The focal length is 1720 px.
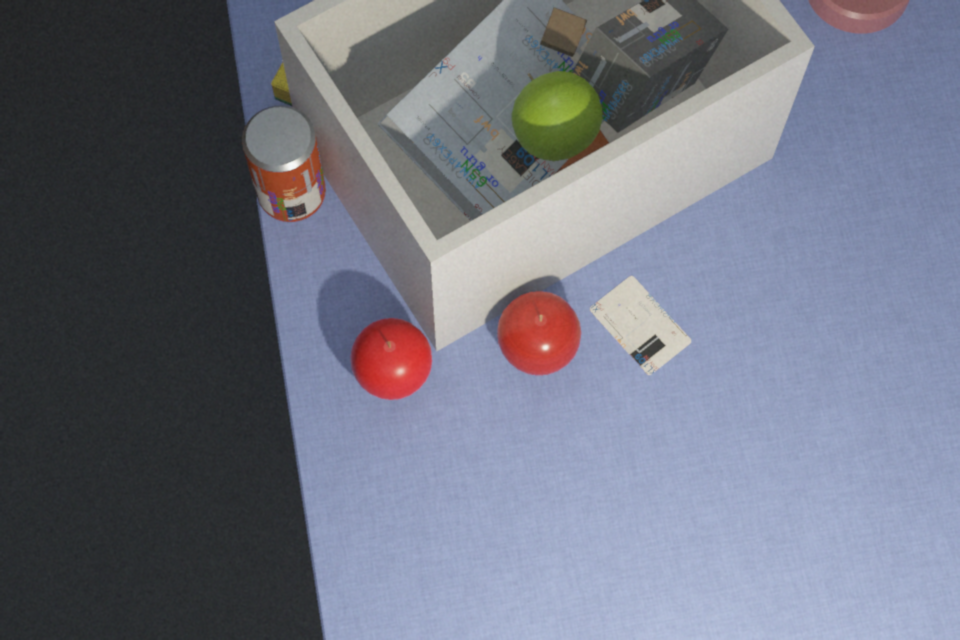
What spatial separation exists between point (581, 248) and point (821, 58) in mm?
338

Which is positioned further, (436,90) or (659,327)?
(659,327)

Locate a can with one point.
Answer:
(284, 163)

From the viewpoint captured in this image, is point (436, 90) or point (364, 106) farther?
point (364, 106)

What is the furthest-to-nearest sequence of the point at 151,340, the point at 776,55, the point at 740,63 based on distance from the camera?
the point at 151,340 → the point at 740,63 → the point at 776,55

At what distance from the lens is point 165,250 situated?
2509 millimetres

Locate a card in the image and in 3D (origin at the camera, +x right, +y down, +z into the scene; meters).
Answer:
(640, 325), at (0.150, 0.005, 1.606)

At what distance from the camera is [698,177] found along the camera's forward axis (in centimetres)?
159.0

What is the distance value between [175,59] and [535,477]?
51.02 inches

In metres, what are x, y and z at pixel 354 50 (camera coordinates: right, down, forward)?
(-0.114, -0.244, 1.558)

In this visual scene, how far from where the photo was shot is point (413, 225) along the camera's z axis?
140.2cm

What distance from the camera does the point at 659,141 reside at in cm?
144.8

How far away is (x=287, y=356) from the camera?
5.235 ft

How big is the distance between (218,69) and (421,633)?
1.329 metres

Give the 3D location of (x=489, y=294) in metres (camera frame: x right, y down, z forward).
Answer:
(0.009, -0.023, 1.542)

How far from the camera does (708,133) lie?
59.06 inches

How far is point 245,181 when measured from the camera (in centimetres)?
254.7

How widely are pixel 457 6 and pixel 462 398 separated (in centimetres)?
36.4

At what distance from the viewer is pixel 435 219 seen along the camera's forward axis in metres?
1.640
